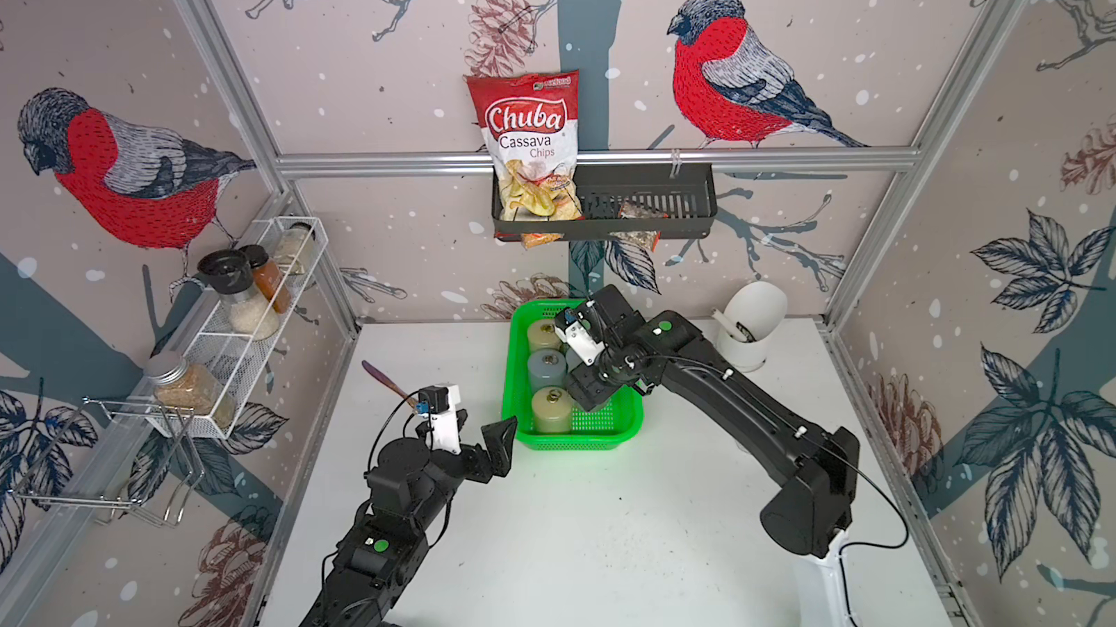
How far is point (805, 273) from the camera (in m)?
1.20
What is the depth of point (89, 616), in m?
0.60
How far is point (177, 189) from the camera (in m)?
0.75
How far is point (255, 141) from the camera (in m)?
0.89
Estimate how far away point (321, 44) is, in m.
0.81
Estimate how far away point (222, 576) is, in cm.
81.6
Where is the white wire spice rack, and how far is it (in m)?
(117, 455), 0.590 m
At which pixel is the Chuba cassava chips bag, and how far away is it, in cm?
(529, 120), 82.5 cm
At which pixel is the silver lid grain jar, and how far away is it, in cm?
(189, 387), 61.0 cm
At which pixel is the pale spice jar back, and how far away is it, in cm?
(295, 245), 87.3 cm
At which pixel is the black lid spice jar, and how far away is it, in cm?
(227, 273), 69.0 cm
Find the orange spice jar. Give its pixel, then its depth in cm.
(267, 276), 76.5 cm
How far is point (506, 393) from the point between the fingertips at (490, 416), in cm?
21.9
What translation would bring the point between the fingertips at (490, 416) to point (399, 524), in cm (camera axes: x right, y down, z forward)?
-7.7, 10.4, -18.1
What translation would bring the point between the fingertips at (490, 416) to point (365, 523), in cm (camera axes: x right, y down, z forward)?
-12.3, 10.7, -16.6
